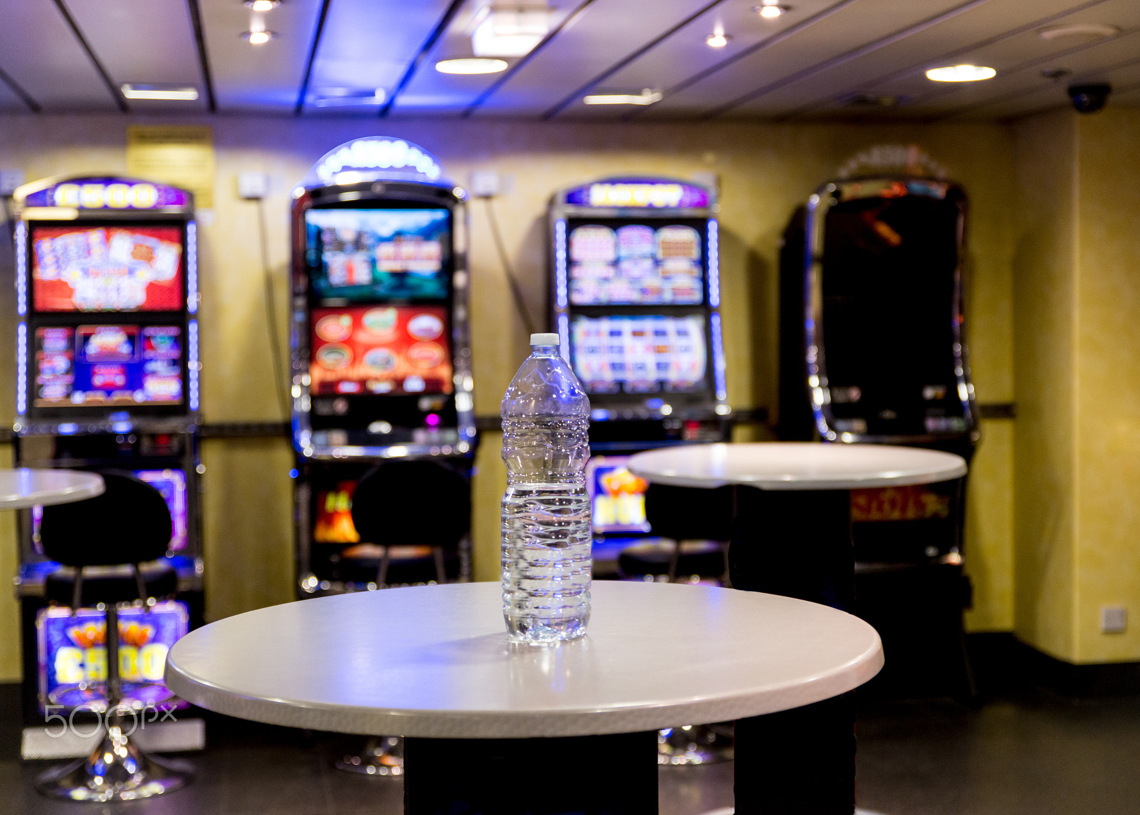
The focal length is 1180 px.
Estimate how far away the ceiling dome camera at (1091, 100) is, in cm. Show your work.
Edge pixels: (1067, 90), (1111, 90)
Actual span: about 18.7 cm
Span in the image = 1111 - 1067 = 44 px
Depth = focal length * actual span / span in the image = 1180 * 18.7 / 44 = 501.5 cm
